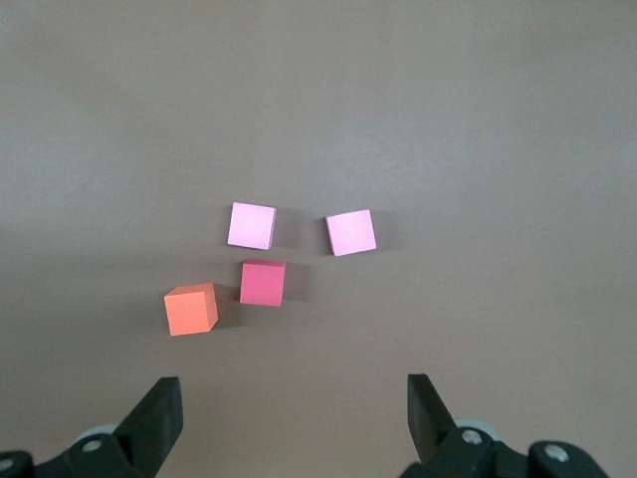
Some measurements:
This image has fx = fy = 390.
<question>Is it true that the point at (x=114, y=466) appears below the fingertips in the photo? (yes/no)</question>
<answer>yes</answer>
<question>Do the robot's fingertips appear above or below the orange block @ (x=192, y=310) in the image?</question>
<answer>below</answer>
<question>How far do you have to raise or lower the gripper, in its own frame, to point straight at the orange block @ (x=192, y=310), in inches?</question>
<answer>3.5 in down</answer>
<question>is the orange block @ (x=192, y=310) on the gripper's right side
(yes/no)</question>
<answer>no</answer>
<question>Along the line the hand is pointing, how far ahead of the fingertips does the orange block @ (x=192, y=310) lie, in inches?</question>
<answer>15.6 in</answer>
